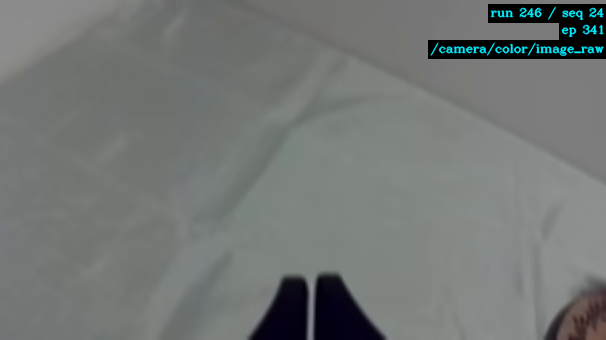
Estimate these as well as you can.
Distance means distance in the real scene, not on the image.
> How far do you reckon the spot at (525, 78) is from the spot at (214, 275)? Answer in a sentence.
My estimate is 18.6 in.
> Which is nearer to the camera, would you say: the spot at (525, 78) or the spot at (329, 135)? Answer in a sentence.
The spot at (329, 135) is nearer.
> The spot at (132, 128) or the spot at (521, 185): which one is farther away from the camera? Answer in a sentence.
It would be the spot at (521, 185).
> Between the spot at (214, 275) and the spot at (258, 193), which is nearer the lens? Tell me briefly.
The spot at (214, 275), it seems.
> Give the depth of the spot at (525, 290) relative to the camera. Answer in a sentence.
I'd estimate 16.7 in.
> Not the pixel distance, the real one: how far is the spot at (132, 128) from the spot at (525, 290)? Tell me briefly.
About 15.0 in.
